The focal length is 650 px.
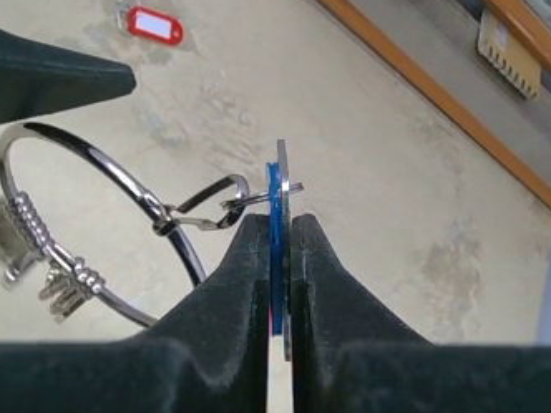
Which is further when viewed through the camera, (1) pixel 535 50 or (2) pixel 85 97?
(1) pixel 535 50

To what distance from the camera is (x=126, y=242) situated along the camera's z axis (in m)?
0.471

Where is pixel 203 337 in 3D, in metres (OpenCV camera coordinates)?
(-0.009, 0.016, 0.081)

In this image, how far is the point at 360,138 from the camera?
612 mm

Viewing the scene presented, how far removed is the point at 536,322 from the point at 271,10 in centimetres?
44.5

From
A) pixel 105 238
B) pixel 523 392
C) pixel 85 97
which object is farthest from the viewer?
pixel 105 238

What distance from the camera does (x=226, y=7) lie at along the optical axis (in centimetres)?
54.7

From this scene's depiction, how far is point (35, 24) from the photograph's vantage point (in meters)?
0.453

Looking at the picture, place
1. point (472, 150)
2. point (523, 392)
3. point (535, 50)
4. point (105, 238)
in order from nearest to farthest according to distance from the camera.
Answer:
1. point (523, 392)
2. point (105, 238)
3. point (472, 150)
4. point (535, 50)

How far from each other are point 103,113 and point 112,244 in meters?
0.095

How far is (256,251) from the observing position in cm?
11.8

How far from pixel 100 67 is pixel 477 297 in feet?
1.894

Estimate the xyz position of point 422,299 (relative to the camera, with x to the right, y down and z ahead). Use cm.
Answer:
(14.0, 8.8, 62.8)

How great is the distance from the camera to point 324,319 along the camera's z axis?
0.087m

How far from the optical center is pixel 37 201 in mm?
439

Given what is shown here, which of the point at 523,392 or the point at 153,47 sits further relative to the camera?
the point at 153,47

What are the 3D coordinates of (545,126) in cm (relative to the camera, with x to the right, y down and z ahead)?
(33.2, -9.8, 79.0)

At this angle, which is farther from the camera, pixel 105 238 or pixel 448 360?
pixel 105 238

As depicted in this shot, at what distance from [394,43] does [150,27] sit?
255 mm

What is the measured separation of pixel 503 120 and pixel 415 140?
15.4 cm

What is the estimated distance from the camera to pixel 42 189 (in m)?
0.442

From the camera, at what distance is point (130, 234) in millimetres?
473

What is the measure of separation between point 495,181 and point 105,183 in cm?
44.2
